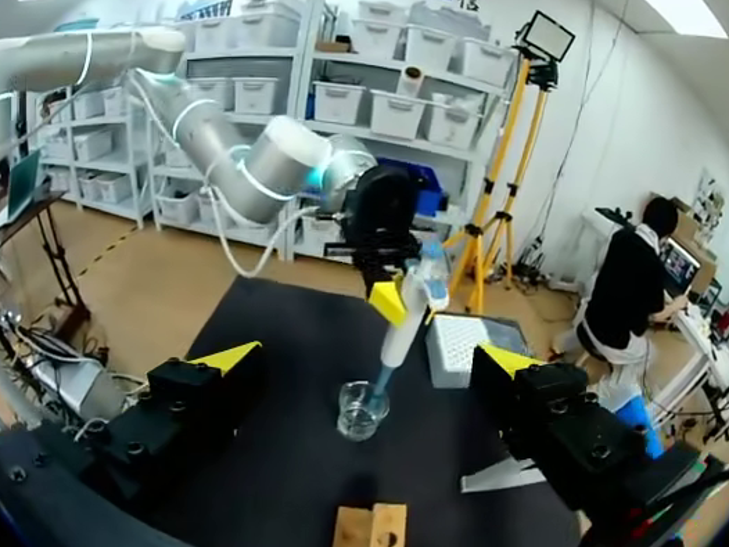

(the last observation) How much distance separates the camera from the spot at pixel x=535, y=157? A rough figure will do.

It's roughly 1.9 m from the lens.

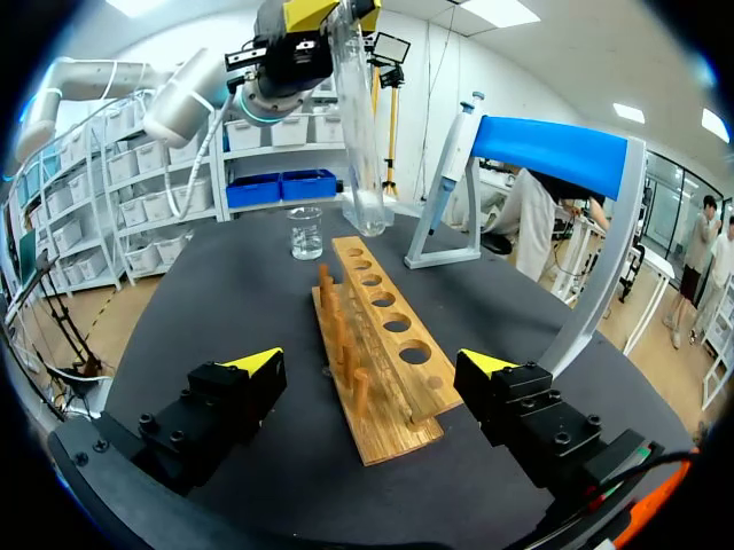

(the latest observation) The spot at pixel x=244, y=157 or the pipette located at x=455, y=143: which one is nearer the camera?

The pipette located at x=455, y=143 sits closer.

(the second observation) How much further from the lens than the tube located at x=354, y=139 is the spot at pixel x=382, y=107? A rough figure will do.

1.9 m farther.

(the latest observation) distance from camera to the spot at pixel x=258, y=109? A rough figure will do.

The camera is 0.2 m from the spot at pixel x=258, y=109.

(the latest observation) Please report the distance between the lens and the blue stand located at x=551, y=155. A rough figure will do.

Its depth is about 0.2 m.

